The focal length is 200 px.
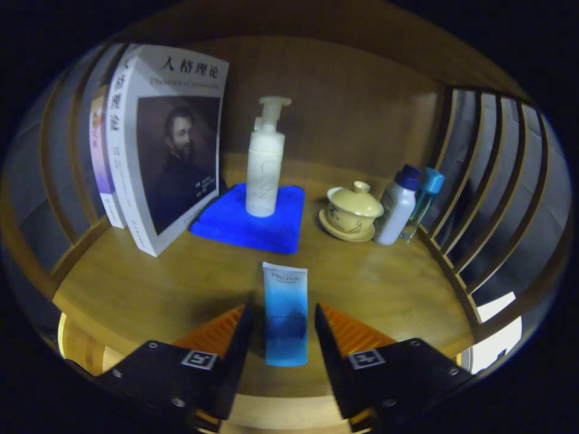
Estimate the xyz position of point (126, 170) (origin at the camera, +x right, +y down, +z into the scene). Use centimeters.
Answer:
(-13.7, -4.7, 12.0)

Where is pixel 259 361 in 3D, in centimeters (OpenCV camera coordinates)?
(-2.3, 13.0, 11.3)

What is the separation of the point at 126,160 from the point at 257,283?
0.181 meters

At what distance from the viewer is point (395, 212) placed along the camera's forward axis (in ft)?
0.773

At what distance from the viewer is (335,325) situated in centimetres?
10.6

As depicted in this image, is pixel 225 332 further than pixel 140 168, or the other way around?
pixel 140 168

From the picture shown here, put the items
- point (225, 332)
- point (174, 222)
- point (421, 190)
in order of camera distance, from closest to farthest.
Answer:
point (225, 332) → point (174, 222) → point (421, 190)

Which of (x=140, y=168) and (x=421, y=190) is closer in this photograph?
(x=140, y=168)

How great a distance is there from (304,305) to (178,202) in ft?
0.619

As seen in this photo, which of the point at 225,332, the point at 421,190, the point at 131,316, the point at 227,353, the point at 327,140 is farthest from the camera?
the point at 327,140

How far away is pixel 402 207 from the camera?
22.7 centimetres

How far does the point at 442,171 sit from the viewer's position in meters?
0.269

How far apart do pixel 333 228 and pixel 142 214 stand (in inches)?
9.05

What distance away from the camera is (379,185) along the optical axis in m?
0.347

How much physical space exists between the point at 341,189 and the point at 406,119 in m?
0.204

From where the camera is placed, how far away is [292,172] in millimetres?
335

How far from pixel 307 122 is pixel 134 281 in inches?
13.45

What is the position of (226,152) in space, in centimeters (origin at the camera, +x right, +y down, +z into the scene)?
(-10.6, -12.8, 30.9)

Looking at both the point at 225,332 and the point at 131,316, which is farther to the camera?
the point at 131,316

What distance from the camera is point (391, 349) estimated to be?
2.46 inches

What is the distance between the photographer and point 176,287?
0.524 feet

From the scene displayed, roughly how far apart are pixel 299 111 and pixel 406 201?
218 millimetres

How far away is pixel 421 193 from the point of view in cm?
25.5
